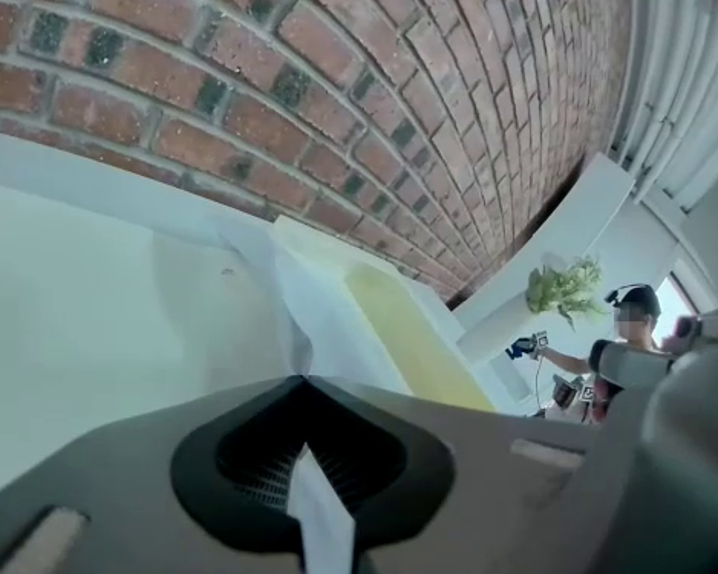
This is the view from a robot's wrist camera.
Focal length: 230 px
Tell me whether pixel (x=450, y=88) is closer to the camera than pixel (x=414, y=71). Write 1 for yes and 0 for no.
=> 0
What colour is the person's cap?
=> The cap is black or very dark.
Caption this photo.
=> Wrist-camera view beside a brick wall
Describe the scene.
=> A tilted wide-angle view shows a gripper in the foreground in front of pale, sheet-like surfaces and a yellow strip. A red brick wall with some dark bricks curves across the top. On the right are a leafy green plant and a person wearing a dark cap and holding a device, with white pipes or beams overhead.
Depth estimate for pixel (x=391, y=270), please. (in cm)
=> 34.1 cm
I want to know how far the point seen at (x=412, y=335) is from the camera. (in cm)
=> 29.8 cm
